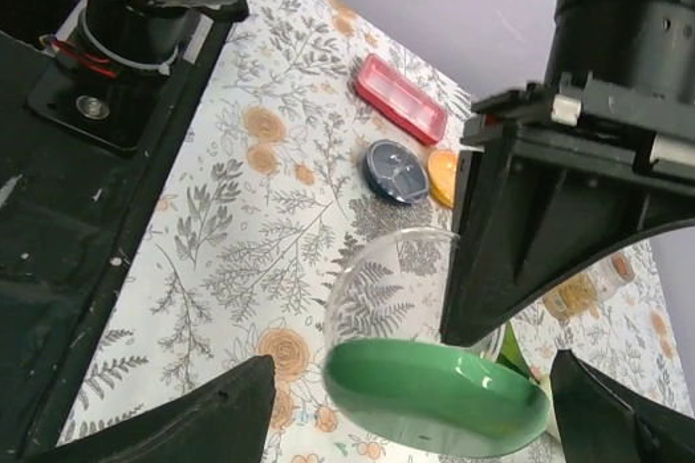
How far forward along the tool axis does the blue dish at 393,169 sit relative to the gripper's fingertips?
A) 35.6 centimeters B) 62.9 centimeters C) 196.4 centimeters D) 111.1 centimeters
A)
How far is the green dish at 439,399 from the end effector fingertips?
A) 1.4 centimeters B) 3.0 centimeters C) 13.7 centimeters D) 6.4 centimeters
A)
